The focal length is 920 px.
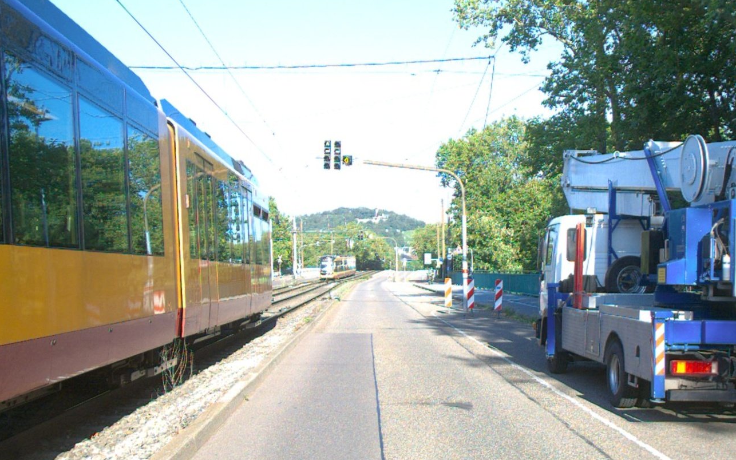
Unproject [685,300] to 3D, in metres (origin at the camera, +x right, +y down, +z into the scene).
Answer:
(3.78, 0.80, 10.89)

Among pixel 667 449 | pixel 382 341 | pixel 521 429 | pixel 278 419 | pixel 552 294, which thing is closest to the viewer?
pixel 667 449

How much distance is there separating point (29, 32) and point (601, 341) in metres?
7.57

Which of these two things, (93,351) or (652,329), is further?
(652,329)

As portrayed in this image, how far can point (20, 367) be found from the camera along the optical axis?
21.6 ft

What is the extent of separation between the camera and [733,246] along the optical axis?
9086 millimetres

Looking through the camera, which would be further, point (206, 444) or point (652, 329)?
point (652, 329)

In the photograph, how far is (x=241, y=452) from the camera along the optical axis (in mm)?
7865

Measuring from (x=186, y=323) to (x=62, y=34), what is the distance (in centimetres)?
500

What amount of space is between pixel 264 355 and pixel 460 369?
11.8 ft

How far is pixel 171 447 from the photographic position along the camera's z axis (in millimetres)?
7281

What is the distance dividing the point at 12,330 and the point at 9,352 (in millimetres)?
150

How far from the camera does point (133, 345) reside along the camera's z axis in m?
9.66

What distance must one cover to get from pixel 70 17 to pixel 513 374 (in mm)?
8191

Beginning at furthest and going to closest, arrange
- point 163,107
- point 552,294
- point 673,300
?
point 552,294 > point 163,107 > point 673,300

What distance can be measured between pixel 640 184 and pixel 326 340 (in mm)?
9206

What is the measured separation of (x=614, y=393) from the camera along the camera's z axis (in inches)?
430

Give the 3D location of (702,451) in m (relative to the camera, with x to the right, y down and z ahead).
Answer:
(2.97, 1.87, 8.05)

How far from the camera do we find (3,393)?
6302 mm

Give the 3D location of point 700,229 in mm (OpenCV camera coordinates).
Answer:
(3482, -5, 9608)

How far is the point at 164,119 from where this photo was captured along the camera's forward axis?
11.7 m

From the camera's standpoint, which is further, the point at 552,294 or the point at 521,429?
the point at 552,294

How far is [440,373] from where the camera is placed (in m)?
13.9
